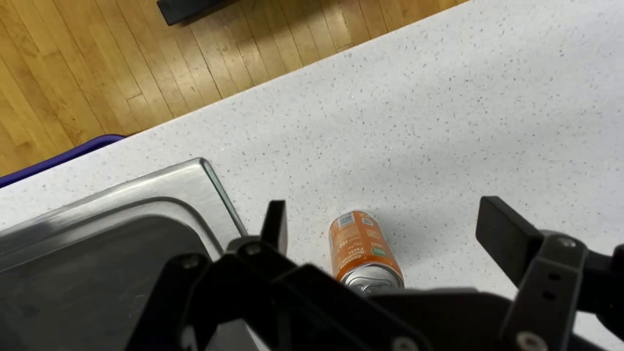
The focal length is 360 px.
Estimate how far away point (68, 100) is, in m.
1.17
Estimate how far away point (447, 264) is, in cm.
39.9
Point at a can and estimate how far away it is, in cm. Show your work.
Pixel: (358, 241)
Edges: (333, 270), (387, 244)
Span in pixels = √((387 − 333)² + (270 − 244)²) = 60 px
Real span ≈ 5.4 cm
Distance = focal length × real span ÷ span in pixels = 360 × 5.4 ÷ 60 = 32.4 cm
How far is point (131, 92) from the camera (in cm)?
117.2
